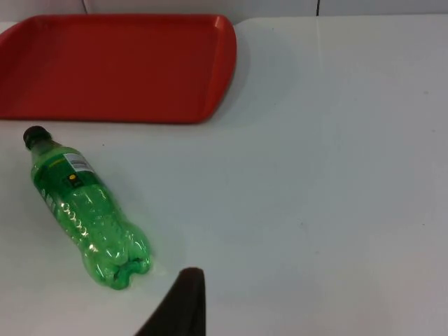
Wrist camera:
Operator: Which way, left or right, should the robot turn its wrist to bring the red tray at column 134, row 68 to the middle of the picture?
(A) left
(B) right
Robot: (A)
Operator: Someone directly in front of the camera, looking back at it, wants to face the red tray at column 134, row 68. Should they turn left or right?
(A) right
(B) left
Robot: (A)
